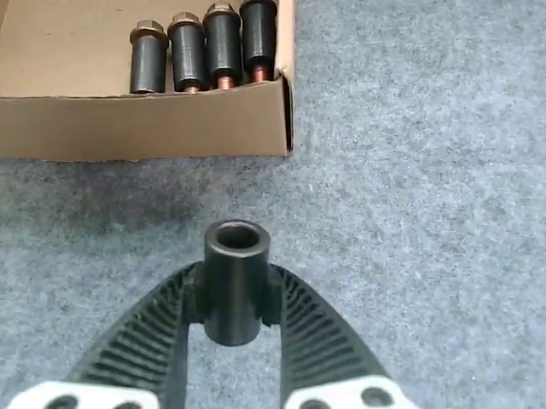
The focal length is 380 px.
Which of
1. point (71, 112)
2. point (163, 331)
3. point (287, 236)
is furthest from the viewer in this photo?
point (287, 236)

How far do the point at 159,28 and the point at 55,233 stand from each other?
0.410ft

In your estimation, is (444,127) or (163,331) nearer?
(163,331)

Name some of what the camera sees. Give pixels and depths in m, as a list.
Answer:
- upright black sleeve (231, 320): 0.116 m
- box (146, 127): 0.166 m

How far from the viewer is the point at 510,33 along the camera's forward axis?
0.226m

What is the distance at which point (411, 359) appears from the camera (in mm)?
169

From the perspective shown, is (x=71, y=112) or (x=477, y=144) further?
(x=477, y=144)

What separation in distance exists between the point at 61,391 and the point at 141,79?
16.9cm

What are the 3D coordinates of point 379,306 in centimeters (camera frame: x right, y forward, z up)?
(4.6, 17.8, -4.7)

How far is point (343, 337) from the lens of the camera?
0.094 m

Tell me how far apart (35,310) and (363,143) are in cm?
18.8

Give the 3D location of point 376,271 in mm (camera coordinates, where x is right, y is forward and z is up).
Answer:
(47, 184, -32)

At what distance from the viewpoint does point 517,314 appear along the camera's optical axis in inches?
6.78

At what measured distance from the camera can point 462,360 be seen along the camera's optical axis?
0.168 meters

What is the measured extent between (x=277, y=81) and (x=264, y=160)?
0.070 meters

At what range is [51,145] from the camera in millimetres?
188

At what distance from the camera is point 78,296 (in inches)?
7.52

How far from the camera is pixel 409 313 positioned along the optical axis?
0.176m
